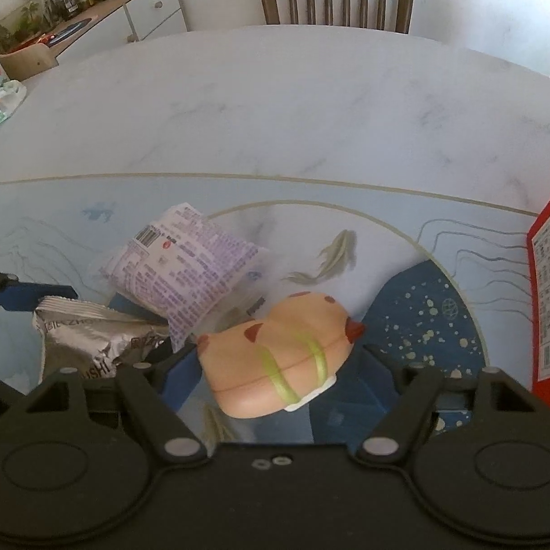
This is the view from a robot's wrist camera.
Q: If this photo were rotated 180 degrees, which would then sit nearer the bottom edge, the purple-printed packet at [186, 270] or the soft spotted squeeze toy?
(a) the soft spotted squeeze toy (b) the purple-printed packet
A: b
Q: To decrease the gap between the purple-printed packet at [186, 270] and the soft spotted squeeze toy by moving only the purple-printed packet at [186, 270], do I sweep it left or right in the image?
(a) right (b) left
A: a
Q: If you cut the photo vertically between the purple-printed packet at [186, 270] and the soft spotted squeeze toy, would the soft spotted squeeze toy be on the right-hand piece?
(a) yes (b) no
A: a
